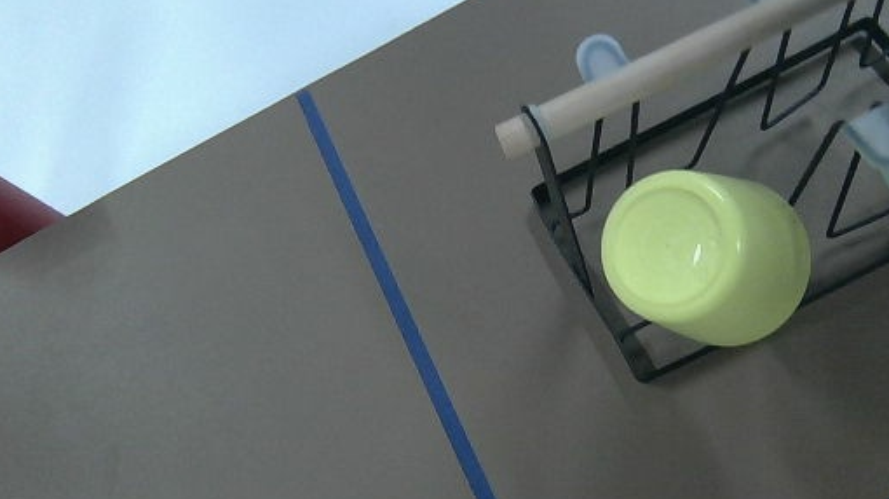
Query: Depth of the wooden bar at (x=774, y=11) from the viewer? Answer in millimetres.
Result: 306 mm from the camera.
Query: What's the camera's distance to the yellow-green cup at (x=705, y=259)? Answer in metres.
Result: Depth: 0.301 m.
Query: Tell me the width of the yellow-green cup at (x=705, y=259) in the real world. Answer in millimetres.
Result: That'd be about 66 mm.
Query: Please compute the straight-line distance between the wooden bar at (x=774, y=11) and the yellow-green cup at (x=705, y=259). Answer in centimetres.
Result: Somewhere around 9.8 cm.
